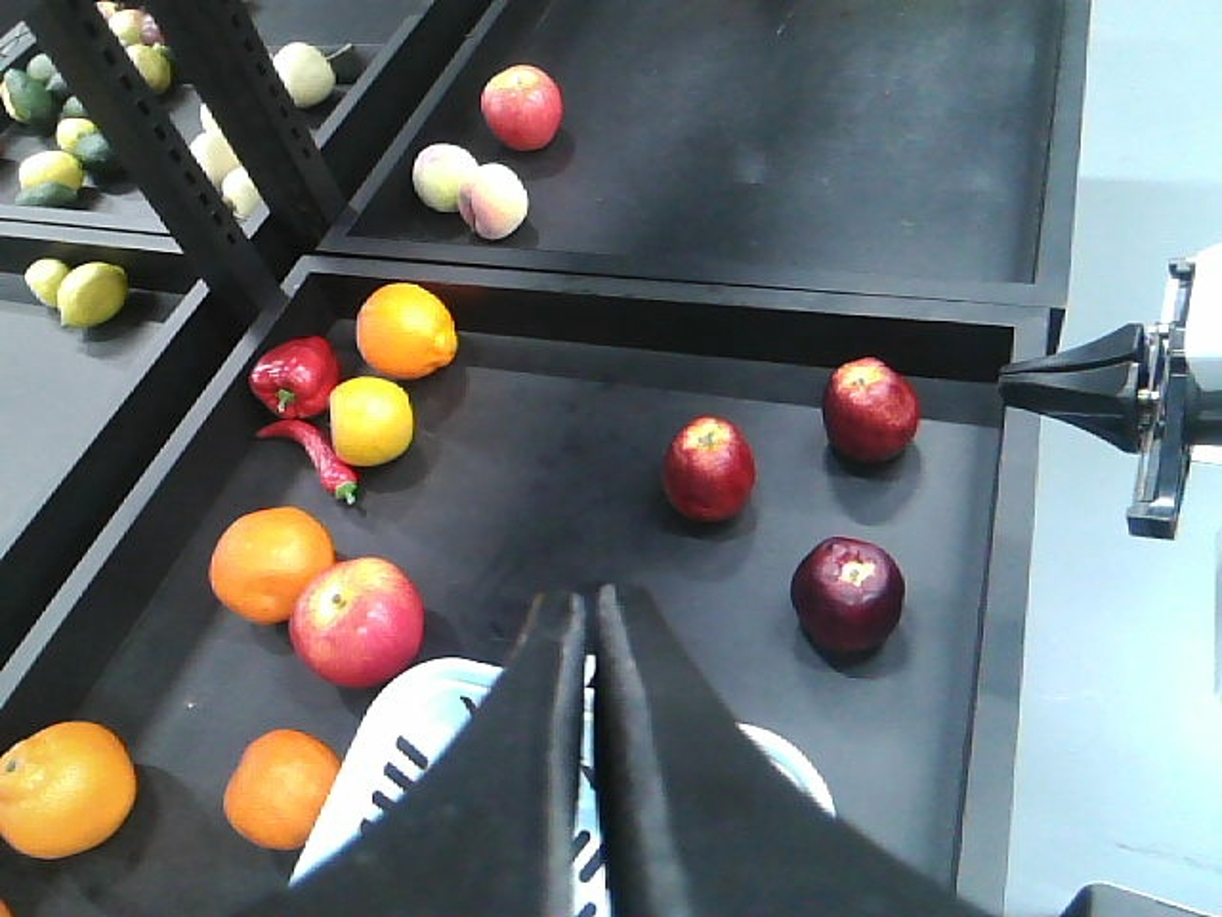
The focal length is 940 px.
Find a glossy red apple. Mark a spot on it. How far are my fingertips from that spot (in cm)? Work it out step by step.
Where the fingertips would meet: at (587, 653), depth ≈ 12.0 cm
Glossy red apple: at (358, 616), depth ≈ 70.3 cm
Forward = object depth - fingertip depth = 70.3 - 12.0 = 58.3 cm
Right of the fingertips ≈ -16.9 cm
Down from the fingertips ≈ 11.7 cm
Total distance = √(forward² + right² + down²) = √(58.3² + (-16.9)² + 11.7²) = 61.8 cm
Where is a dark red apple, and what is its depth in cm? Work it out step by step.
Position in the image: (846, 587)
Edge pixels: (847, 537), (847, 652)
Apparent span = 652 - 537 = 115 px
Real span ≈ 7.4 cm
Depth = focal length · real span / apparent span = 940 · 7.4 / 115 = 60.5 cm
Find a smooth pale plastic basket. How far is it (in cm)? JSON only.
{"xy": [413, 717], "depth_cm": 60.9}
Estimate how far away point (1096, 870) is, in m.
1.05
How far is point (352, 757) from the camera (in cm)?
56.7
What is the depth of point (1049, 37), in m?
1.06
